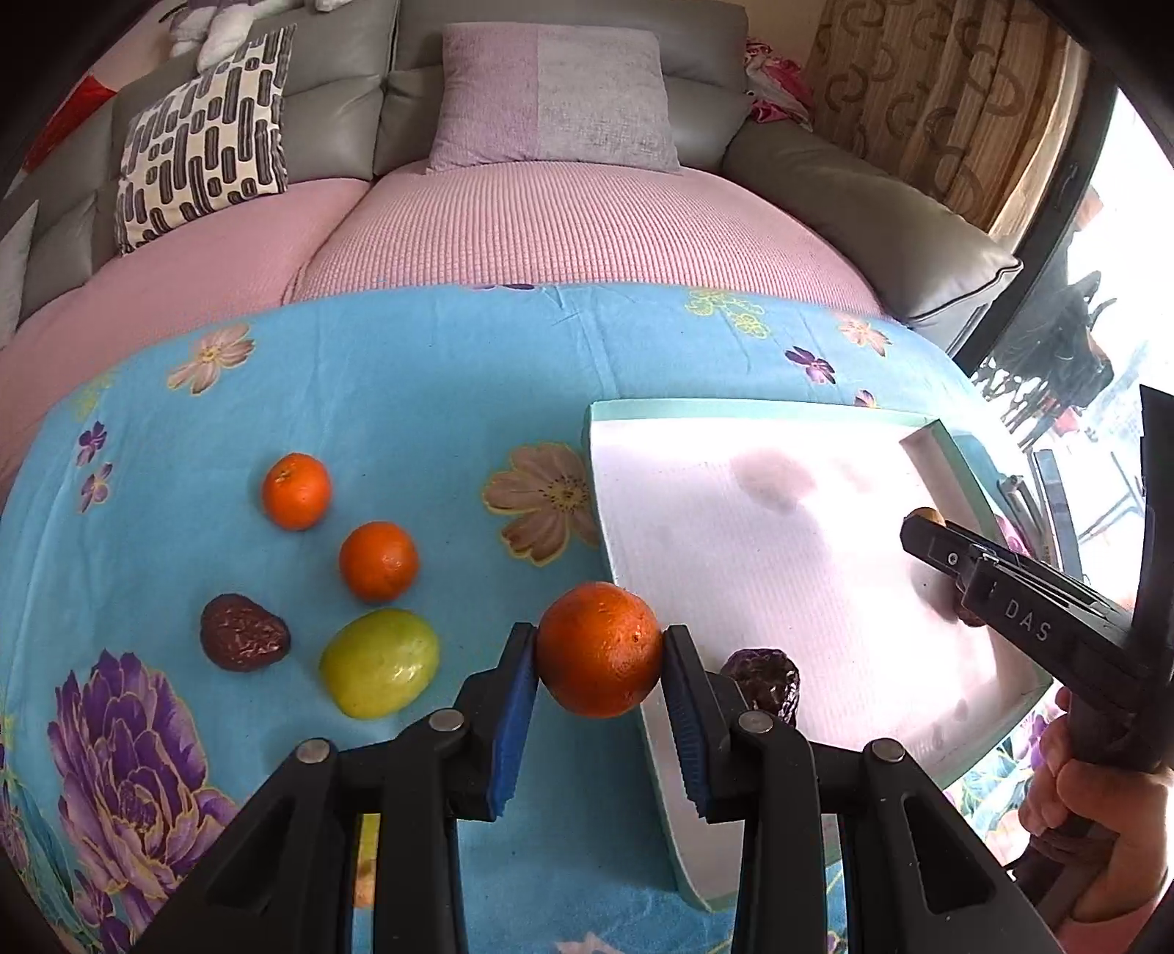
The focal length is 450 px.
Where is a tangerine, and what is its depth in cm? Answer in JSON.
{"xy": [601, 643], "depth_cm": 10.3}
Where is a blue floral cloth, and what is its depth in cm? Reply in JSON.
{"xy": [442, 405], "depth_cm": 24.7}
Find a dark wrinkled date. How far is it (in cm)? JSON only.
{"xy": [764, 674], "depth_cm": 15.6}
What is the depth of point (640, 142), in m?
0.52
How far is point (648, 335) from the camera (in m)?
0.31
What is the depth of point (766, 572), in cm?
21.5
